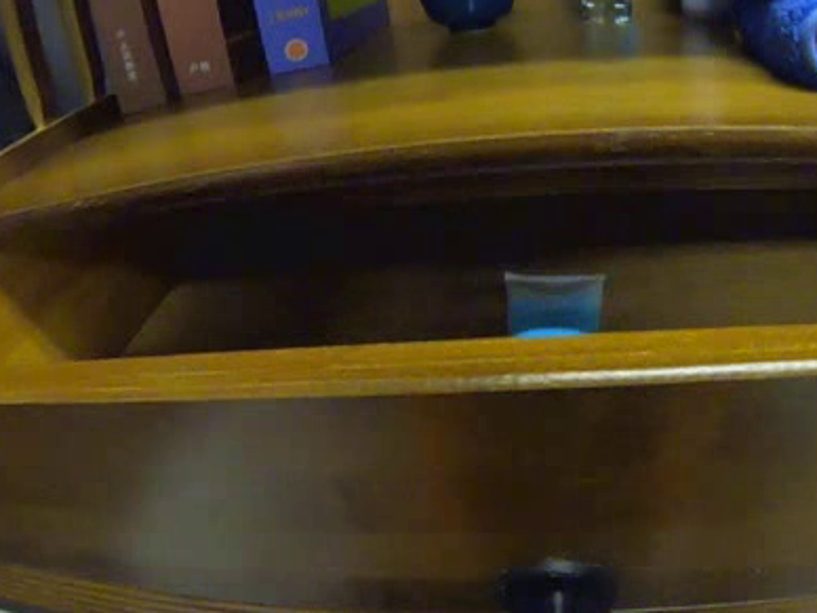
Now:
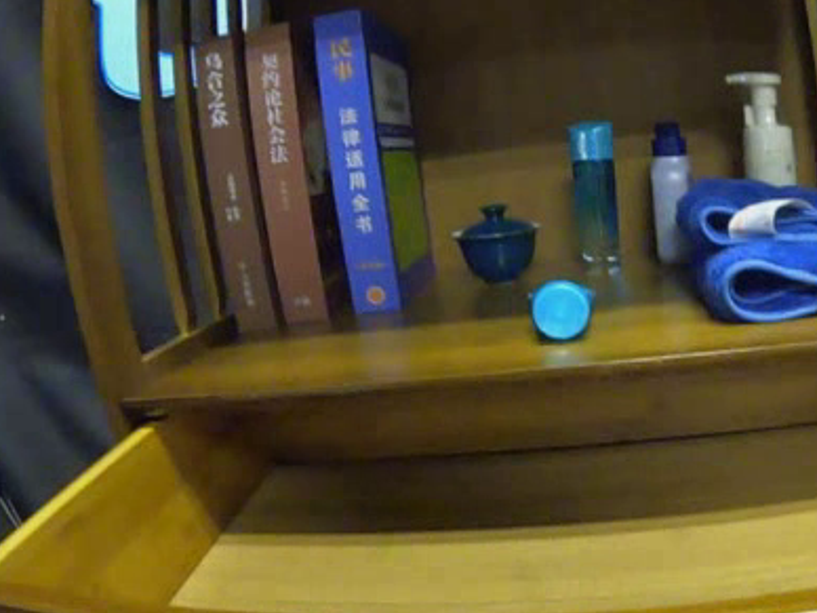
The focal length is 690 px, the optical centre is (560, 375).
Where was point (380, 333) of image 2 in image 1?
[302, 94]
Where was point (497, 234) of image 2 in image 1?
out of view
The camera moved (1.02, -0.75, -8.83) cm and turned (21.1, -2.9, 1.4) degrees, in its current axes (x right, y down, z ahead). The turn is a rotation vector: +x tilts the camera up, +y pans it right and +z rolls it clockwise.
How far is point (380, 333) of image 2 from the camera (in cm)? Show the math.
In image 1: (302, 94)
Lens distortion: too large to triangulate
Estimated depth ≈ 42.7 cm
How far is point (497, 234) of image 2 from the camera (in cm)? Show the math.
In image 1: out of view, so can't triangulate
Estimated depth ≈ 52.9 cm
